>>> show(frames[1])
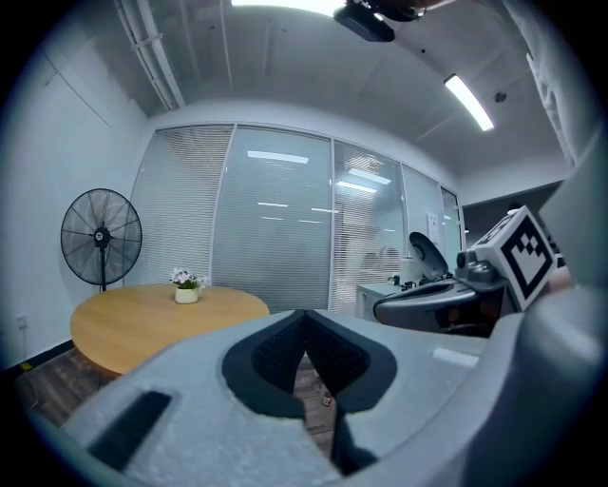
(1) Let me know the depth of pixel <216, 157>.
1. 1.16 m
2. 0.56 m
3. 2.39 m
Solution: 1. 1.16 m
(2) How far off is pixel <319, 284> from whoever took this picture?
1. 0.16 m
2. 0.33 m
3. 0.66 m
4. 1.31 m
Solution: 4. 1.31 m
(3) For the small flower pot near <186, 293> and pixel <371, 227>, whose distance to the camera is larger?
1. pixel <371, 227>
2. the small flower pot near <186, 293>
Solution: 1. pixel <371, 227>
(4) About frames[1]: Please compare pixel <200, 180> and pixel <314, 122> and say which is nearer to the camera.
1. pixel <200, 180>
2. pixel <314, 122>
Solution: 1. pixel <200, 180>
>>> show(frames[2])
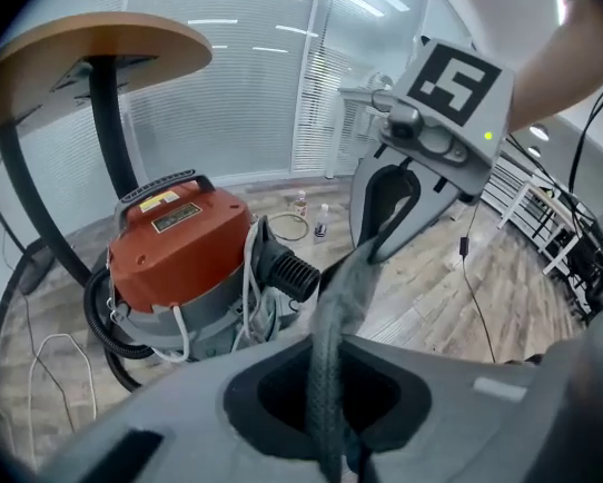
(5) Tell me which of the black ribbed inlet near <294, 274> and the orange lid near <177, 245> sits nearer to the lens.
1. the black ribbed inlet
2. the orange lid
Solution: 2. the orange lid
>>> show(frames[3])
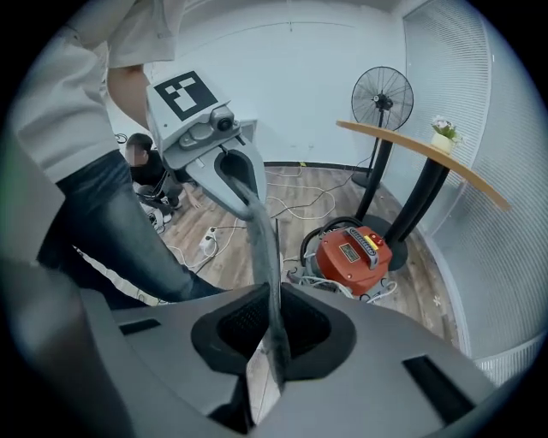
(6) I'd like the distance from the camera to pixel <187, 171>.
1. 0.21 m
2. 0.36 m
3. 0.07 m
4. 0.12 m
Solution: 4. 0.12 m
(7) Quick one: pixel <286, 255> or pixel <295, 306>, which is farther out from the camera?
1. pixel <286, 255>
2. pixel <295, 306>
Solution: 1. pixel <286, 255>
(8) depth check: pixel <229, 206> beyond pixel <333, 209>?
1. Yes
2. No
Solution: 2. No
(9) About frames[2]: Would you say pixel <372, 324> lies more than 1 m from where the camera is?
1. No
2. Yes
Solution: 1. No
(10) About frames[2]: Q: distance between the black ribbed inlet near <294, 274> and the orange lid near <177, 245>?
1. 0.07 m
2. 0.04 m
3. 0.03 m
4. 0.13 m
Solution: 4. 0.13 m
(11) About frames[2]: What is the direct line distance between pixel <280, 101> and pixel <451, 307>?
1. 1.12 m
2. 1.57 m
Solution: 2. 1.57 m
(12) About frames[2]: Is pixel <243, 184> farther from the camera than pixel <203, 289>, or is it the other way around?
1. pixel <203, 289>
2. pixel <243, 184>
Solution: 2. pixel <243, 184>
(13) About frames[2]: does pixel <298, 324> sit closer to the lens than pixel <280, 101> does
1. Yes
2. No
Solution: 1. Yes
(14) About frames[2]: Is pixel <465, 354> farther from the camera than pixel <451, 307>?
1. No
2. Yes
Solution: 1. No
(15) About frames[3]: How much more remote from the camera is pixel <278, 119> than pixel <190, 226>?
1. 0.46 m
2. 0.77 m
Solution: 1. 0.46 m
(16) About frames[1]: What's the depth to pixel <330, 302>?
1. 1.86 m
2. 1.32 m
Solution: 2. 1.32 m
